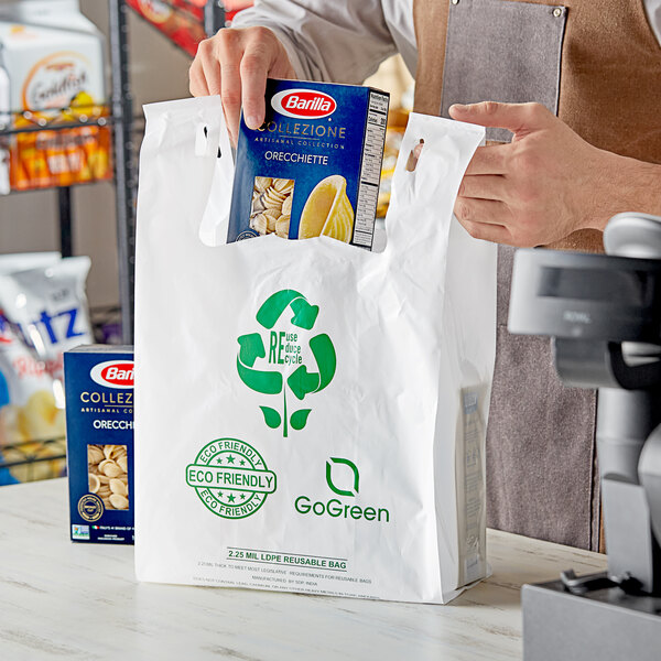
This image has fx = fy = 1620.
Can you tell whether the white plastic t-shirt bag near (307, 383) is broader than 13 cm? True or false? True
Depth to the boxed product in background near (99, 442), please. 159 cm
What's the distance to the white plastic t-shirt bag near (307, 383) from the camera position? 145 cm
Measure longest side of the boxed product in background near (99, 442). 19 cm
